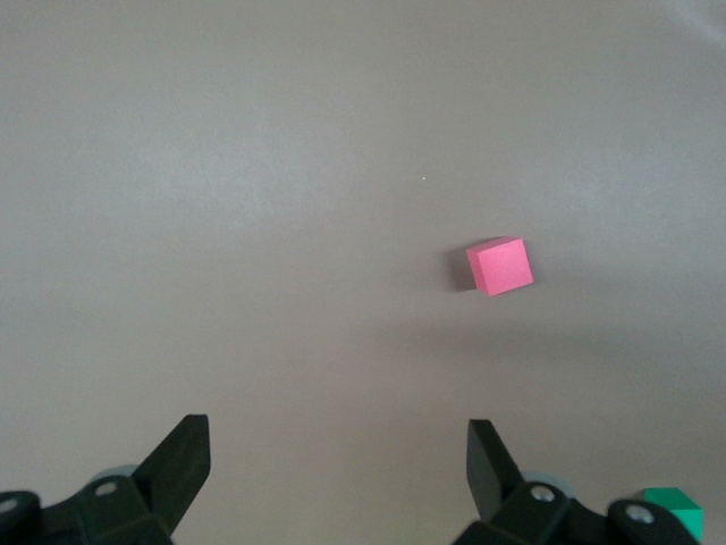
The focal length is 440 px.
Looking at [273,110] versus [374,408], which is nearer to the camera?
[273,110]

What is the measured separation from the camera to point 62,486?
0.656 m

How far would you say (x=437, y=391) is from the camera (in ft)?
2.100

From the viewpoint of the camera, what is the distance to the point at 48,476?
2.143 ft

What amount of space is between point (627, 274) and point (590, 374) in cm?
15.3

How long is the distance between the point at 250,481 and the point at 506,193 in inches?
22.14

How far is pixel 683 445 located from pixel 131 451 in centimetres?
82.6

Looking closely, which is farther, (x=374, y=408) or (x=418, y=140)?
(x=374, y=408)

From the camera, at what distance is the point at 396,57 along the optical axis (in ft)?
1.898

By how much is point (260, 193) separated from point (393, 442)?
0.406 meters

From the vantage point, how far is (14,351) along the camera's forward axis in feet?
2.056

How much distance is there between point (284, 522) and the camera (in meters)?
0.667

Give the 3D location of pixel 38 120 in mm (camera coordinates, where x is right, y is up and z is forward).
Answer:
(-441, 210, 586)

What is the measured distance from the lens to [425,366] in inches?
24.99

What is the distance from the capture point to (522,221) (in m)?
0.608

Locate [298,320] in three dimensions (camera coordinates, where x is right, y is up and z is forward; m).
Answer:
(-0.096, -0.061, 0.625)

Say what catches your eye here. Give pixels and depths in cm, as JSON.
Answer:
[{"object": "red cube", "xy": [498, 267], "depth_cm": 55.6}]
